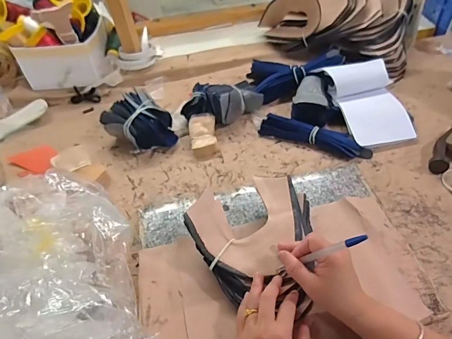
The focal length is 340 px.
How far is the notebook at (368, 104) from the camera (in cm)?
70.2
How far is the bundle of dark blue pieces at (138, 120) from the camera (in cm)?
67.2
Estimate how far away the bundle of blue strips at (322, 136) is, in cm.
67.5
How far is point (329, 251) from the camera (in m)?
0.399
